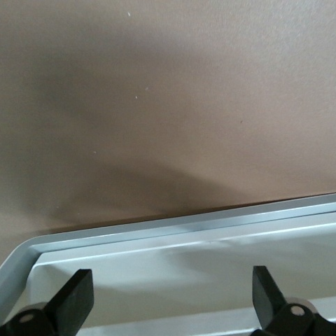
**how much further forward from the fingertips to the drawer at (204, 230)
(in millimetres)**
36 mm

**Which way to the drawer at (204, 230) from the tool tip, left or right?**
Right

